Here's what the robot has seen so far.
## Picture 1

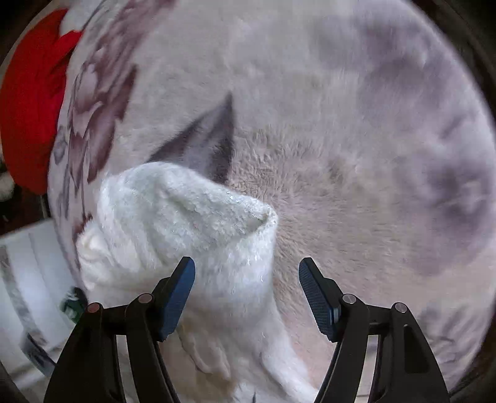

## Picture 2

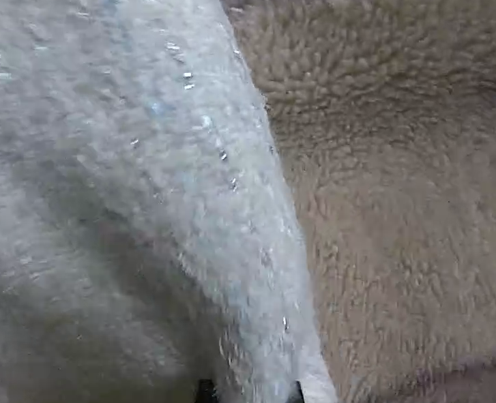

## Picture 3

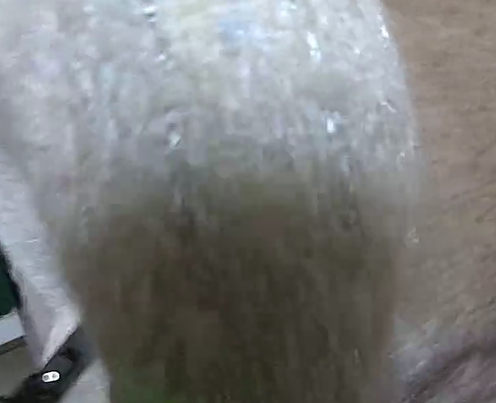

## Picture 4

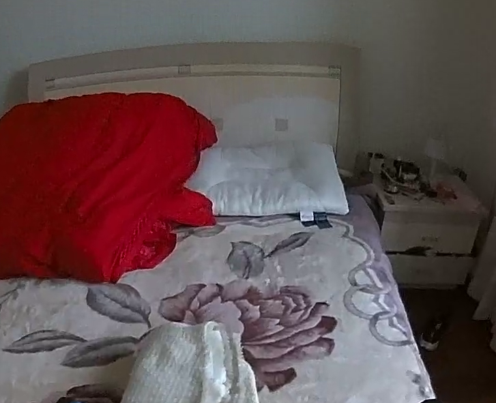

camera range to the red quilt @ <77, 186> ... 1.439 metres
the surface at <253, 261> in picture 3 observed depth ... 0.069 metres
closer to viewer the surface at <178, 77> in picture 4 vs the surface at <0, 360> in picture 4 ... The surface at <0, 360> in picture 4
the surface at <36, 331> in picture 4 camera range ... 1.137 metres
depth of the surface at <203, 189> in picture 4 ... 1.752 metres
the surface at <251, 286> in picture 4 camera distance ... 1.355 metres
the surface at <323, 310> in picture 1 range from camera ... 0.070 metres
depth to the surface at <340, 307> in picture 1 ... 0.065 metres
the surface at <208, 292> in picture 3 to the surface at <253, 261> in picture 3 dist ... 0.009 metres
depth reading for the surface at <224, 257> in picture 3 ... 0.069 metres
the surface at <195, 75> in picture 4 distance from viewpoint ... 1.799 metres
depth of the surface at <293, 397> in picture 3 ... 0.067 metres
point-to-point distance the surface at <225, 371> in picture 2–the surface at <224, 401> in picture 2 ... 0.008 metres
